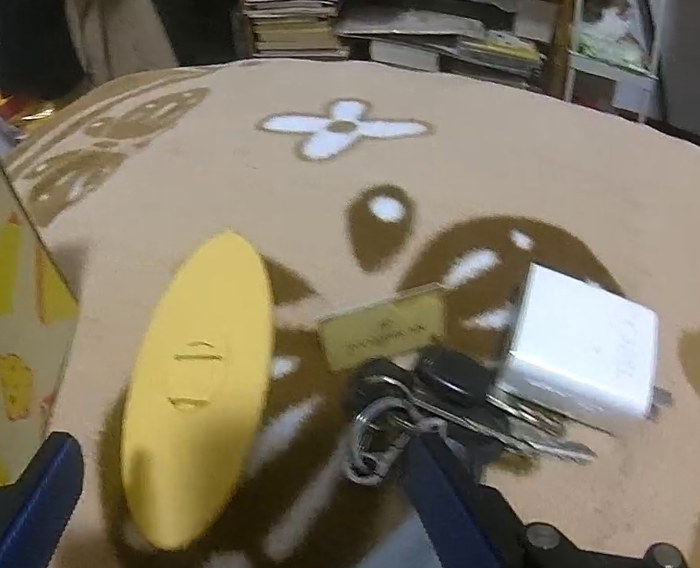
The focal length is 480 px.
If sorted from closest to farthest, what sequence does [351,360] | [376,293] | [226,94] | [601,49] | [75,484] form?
[75,484] < [351,360] < [376,293] < [226,94] < [601,49]

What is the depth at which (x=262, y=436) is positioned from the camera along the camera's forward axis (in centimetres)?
16.8

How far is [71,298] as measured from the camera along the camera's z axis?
0.199 m

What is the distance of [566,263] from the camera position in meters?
0.227

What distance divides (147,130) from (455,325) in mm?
280

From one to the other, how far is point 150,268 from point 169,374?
7.1 cm

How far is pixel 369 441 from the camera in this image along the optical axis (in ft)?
0.542

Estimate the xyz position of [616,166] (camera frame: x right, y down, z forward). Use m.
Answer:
(0.190, -0.082, 0.295)

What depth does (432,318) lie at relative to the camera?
187mm

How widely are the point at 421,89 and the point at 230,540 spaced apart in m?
0.349

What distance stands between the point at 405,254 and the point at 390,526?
12.2 centimetres

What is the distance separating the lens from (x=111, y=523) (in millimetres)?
139

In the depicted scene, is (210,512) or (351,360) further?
(351,360)

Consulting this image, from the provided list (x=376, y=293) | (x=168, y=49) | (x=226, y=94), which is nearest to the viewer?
(x=376, y=293)

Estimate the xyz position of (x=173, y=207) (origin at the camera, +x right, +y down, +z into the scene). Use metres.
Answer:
(-0.098, -0.044, 0.255)

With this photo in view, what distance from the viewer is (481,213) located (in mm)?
248

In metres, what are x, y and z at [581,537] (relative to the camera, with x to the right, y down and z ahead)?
(0.089, 0.087, 0.142)

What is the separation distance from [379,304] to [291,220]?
8.5 centimetres

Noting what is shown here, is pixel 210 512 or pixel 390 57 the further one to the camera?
pixel 390 57

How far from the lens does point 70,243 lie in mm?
239

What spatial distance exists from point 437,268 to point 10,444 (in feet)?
0.639

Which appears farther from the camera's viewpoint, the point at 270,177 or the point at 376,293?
the point at 270,177

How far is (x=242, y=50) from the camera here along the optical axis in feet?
3.230
